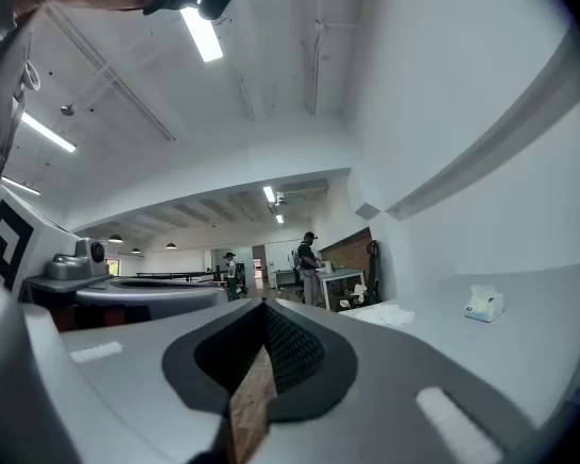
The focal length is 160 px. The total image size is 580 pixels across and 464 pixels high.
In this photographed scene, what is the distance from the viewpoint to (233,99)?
166.1 centimetres

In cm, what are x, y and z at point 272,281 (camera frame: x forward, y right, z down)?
(547.7, -59.2, 175.6)

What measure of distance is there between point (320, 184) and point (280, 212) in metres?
2.00

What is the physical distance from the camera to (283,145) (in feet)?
6.26

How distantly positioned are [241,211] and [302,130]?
12.104ft

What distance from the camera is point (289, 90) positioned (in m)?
1.67

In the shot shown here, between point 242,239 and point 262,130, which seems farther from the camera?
point 242,239

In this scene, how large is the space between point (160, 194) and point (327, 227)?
12.607 ft

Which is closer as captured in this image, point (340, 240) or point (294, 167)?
point (294, 167)

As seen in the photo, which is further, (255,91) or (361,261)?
(361,261)

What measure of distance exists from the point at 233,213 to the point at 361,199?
441.9cm

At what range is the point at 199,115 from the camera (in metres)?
1.76

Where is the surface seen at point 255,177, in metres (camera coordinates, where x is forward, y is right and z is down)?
(1.865, -0.420, -0.669)

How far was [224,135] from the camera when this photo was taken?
1979 millimetres

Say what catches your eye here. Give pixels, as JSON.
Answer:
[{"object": "tissue box", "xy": [483, 303]}]

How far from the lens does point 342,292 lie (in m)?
3.93

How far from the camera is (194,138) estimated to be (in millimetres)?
2006

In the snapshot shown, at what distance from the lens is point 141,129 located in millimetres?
1640
